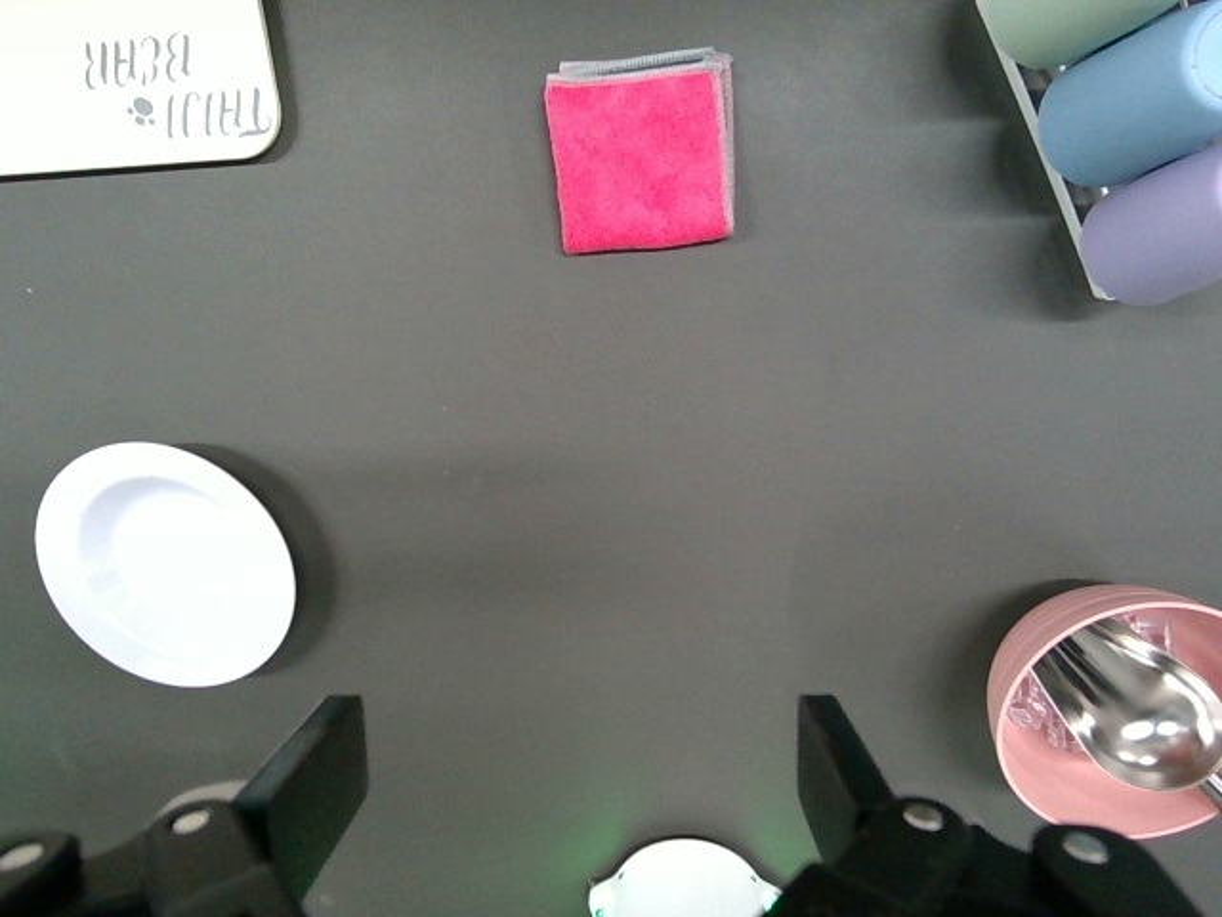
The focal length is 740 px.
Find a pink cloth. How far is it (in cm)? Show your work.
Pixel: (642, 132)
Endpoints: (634, 59), (652, 248)
Apparent size = √((652 − 634)² + (248 − 59)²) = 190 px
Actual size ≈ 12.2 cm
Distance from the camera = focal length × actual size ÷ apparent size = 740 × 12.2 ÷ 190 = 47.5 cm
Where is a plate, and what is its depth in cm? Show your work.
Pixel: (163, 558)
Endpoints: (66, 466), (262, 662)
Apparent size = √((262 − 66)² + (662 − 466)²) = 277 px
Actual size ≈ 22.0 cm
Distance from the camera = focal length × actual size ÷ apparent size = 740 × 22.0 ÷ 277 = 58.8 cm
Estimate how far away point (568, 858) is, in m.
0.70
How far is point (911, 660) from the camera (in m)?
0.61
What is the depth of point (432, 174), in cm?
52.8
